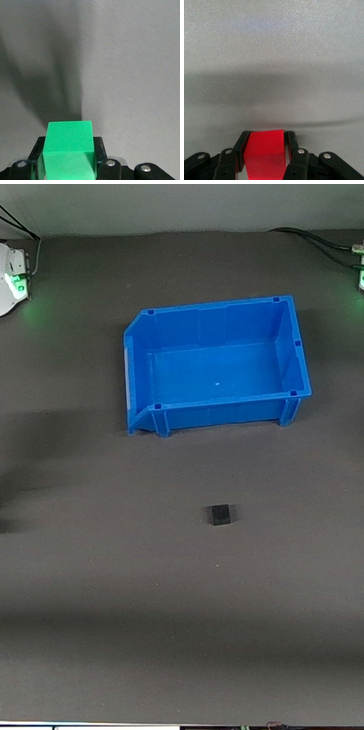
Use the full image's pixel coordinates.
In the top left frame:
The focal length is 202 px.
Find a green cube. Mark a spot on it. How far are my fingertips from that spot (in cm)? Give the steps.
Where the fingertips would meet: at (70, 157), depth: about 16.4 cm
Green cube: at (68, 154), depth: about 13.4 cm
Ahead = object depth - fingertip depth = 13.4 - 16.4 = -3.0 cm
Right of the fingertips: about 0.0 cm
Down from the fingertips: about -1.3 cm
Total distance = sqrt(ahead^2 + right^2 + down^2) = sqrt((-3.0)^2 + 0.0^2 + (-1.3)^2) = 3.3 cm
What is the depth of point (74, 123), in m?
0.16
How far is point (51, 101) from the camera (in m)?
0.17
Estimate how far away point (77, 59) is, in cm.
15.7
